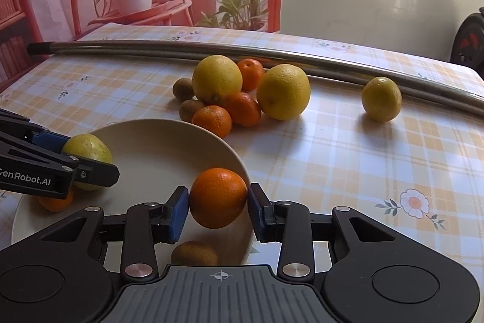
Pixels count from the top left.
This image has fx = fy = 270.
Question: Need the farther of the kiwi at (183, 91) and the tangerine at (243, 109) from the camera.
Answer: The kiwi is further away.

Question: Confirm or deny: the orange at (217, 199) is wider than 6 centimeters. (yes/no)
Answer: no

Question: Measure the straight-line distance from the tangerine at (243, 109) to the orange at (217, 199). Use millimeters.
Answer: Just about 140 millimeters.

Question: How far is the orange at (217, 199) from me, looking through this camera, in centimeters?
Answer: The orange at (217, 199) sits about 13.0 centimeters away.

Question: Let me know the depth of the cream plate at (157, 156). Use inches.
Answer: The cream plate at (157, 156) sits about 9.5 inches away.

